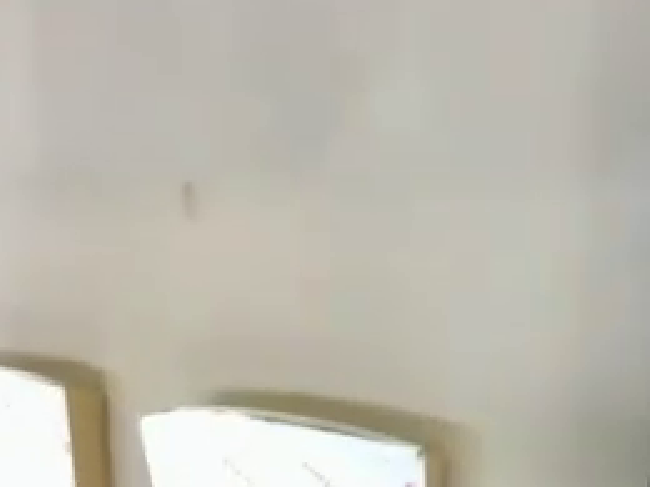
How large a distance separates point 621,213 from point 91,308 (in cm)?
26.8

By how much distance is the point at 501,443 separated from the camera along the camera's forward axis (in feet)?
1.062

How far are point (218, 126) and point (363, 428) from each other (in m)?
0.147

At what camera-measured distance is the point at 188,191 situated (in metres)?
0.410

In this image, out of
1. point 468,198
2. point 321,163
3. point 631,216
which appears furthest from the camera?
point 321,163

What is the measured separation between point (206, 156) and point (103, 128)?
72 mm

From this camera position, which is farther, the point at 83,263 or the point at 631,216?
the point at 83,263

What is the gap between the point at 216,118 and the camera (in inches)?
15.78

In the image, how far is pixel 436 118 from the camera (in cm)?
33.9

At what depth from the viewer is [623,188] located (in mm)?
298

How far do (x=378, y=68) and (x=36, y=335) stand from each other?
245 mm

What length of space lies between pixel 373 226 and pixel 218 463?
0.391 feet

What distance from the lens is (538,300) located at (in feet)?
1.036

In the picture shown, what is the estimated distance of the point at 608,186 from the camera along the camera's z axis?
0.301 meters

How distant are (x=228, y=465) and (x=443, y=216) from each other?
13.9 centimetres

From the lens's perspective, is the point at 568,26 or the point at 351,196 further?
the point at 351,196

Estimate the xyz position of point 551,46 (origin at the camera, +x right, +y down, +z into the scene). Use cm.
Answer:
(7.8, -7.2, 31.3)

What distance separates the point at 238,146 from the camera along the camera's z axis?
393mm

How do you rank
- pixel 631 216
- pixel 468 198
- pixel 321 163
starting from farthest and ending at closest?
pixel 321 163 > pixel 468 198 > pixel 631 216

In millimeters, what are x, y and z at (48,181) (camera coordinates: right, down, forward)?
(-147, -36, 469)

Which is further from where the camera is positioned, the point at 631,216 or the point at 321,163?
the point at 321,163

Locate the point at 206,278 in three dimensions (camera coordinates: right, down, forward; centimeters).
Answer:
(-5.3, 1.5, 40.4)

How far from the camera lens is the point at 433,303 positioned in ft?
1.113
